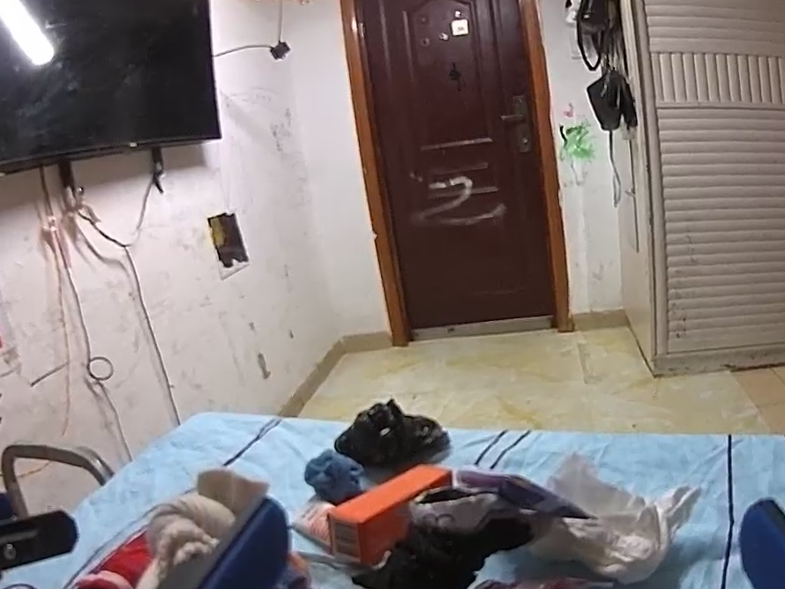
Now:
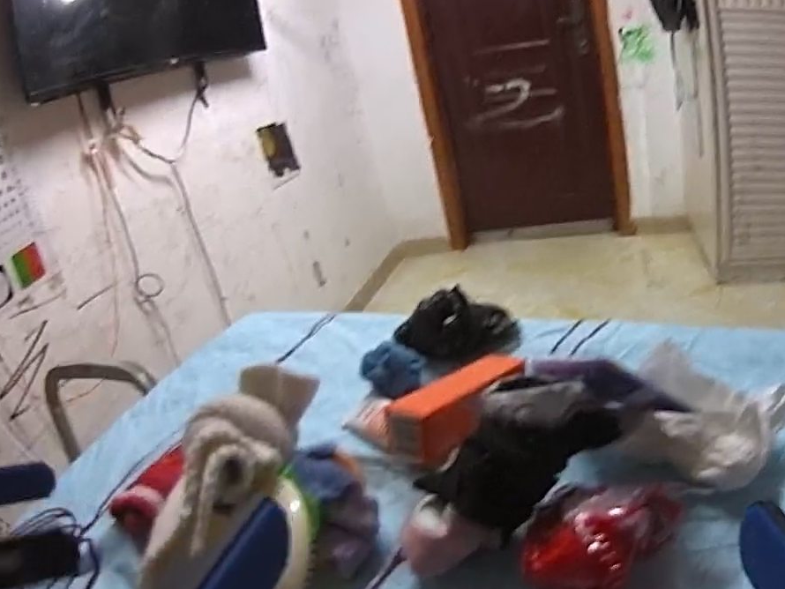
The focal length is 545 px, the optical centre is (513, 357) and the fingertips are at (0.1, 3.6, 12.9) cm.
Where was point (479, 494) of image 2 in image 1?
out of view
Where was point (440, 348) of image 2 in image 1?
[376, 457]
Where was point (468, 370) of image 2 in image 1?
[401, 479]
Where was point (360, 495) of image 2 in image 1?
[306, 588]
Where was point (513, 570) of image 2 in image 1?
out of view
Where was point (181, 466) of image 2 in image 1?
[147, 558]
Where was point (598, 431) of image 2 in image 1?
[512, 535]
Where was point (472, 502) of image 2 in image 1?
out of view
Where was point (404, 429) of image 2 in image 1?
[343, 532]
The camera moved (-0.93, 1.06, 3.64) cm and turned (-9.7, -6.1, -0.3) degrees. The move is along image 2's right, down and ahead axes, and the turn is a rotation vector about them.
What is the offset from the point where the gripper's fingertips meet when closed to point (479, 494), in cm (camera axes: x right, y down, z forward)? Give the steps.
Same point in image 1: out of view, so can't triangulate
Estimated depth ≈ 19.2 cm
Right of the camera = (x - centre x) * depth / focal length = (479 - 513) * 19.2 / 545 = -1.2 cm
Down from the camera = (y - centre y) * depth / focal length = (494 - 357) * 19.2 / 545 = 4.8 cm
Offset = (right, down, depth) - fingertips = (-1.2, 4.8, 19.2) - (0.1, 3.6, 12.9) = (-1.3, 1.2, 6.3) cm
Between the fingers? no
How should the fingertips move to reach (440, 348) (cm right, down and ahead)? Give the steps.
Same point in image 1: (376, 457)
Lens distortion: too large to triangulate
Estimated depth ≈ 33.3 cm
Right of the camera = (x - centre x) * depth / focal length = (440 - 513) * 33.3 / 545 = -4.5 cm
Down from the camera = (y - centre y) * depth / focal length = (348 - 357) * 33.3 / 545 = -0.5 cm
Offset = (right, down, depth) - fingertips = (-4.5, -0.5, 33.3) - (0.1, 3.6, 12.9) = (-4.6, -4.1, 20.4) cm
Between the fingers? no
